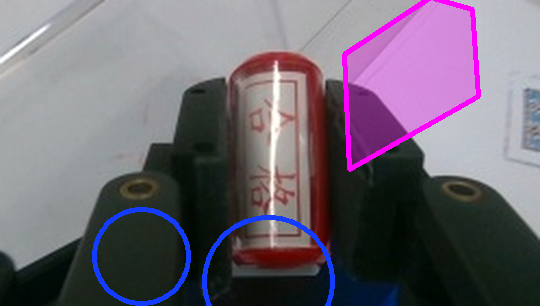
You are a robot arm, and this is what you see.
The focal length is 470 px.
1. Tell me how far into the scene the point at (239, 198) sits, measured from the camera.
10.4 centimeters.
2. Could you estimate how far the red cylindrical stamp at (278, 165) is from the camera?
10.4 centimeters.
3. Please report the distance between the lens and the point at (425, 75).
21.4 centimeters.
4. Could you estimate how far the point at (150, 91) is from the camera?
20.7 centimeters.
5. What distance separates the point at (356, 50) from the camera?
21.9 centimeters.
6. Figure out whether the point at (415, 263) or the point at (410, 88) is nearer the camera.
The point at (415, 263).
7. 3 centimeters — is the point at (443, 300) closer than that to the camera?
Nope.
